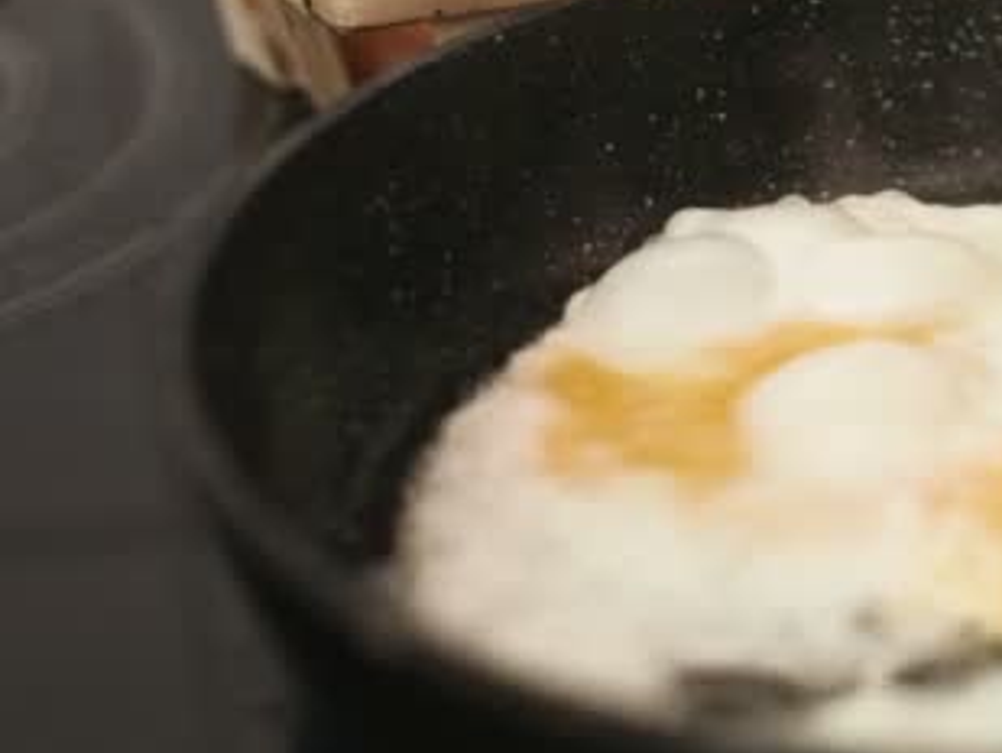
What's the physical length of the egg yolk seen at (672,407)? 5.7 centimeters
